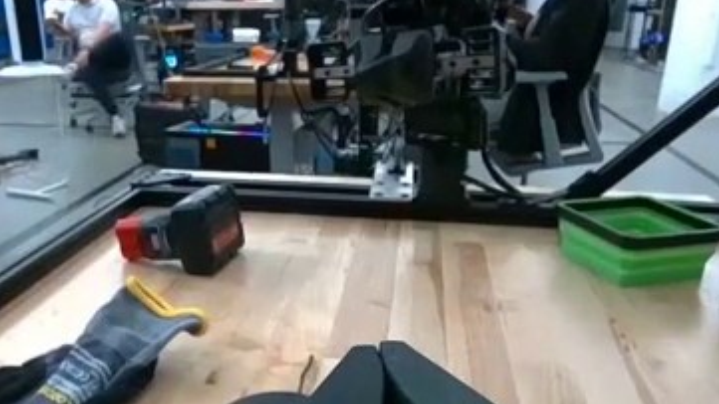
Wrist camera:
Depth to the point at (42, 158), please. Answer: about 4.08 m
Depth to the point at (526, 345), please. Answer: about 0.48 m
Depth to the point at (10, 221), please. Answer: about 2.94 m
